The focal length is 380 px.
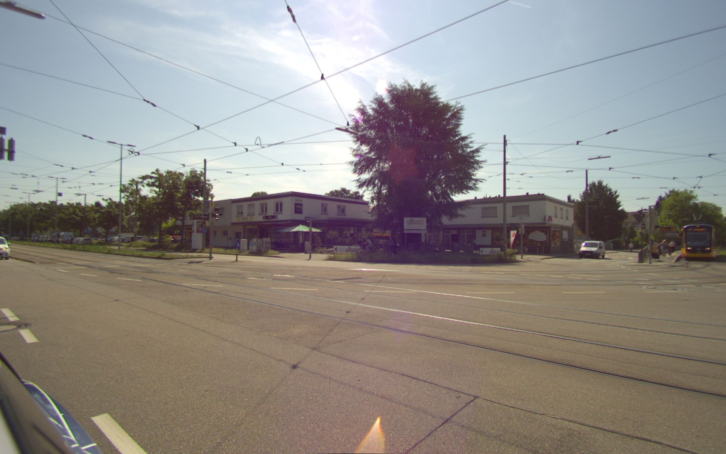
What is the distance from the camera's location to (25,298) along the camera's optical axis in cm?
915

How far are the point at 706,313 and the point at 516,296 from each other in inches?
151

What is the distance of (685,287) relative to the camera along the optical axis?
1289 cm

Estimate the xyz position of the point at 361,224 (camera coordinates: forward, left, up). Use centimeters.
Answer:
(4688, -53, 9)

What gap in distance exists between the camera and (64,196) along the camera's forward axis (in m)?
34.7

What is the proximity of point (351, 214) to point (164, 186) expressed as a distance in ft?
80.2

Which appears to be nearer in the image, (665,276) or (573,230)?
(665,276)

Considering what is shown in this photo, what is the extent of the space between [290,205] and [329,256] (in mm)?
12047

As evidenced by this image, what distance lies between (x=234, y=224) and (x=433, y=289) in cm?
4616

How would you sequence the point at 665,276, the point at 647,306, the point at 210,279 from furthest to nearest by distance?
1. the point at 665,276
2. the point at 210,279
3. the point at 647,306

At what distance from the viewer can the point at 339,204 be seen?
167 ft

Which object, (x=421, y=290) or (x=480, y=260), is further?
(x=480, y=260)

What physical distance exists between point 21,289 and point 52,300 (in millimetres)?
3236

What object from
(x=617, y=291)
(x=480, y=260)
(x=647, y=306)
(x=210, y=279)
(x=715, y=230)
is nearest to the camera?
(x=647, y=306)

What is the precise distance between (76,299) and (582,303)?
1240 cm

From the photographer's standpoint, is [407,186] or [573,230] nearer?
[407,186]

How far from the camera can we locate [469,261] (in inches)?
1173

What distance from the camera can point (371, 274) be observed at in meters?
17.3

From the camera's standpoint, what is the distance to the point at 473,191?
38.9 metres

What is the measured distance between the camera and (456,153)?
4218 centimetres

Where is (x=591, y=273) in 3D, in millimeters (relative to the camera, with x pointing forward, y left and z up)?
(19562, -12130, -2390)

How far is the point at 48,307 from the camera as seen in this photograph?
8.02m

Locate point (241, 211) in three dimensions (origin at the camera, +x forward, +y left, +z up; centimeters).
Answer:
(5252, 1618, 197)
